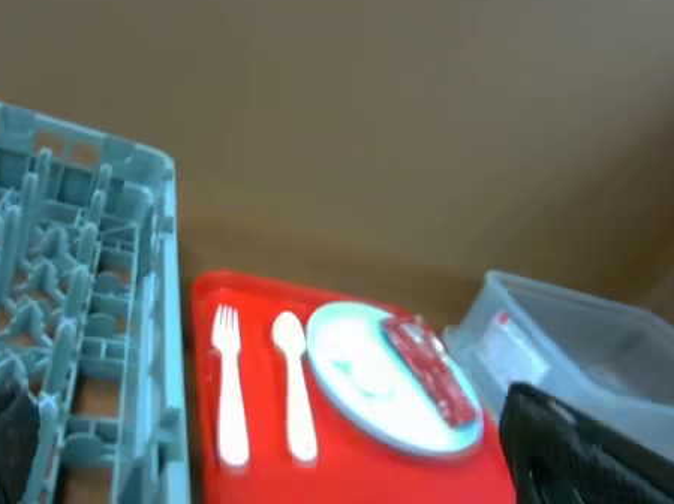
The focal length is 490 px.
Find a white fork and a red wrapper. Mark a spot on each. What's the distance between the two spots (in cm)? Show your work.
White fork: at (226, 338), depth: about 43.4 cm
Red wrapper: at (412, 340), depth: about 52.1 cm
Offset in the image plane: about 19.2 cm
Depth offset = 52.1 - 43.4 = 8.7 cm
Total distance = sqrt(offset in the image plane^2 + depth offset^2) = sqrt(19.2^2 + 8.7^2) = 21.1 cm
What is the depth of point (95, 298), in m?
0.40
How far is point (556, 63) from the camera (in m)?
0.62
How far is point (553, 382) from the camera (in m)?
0.45
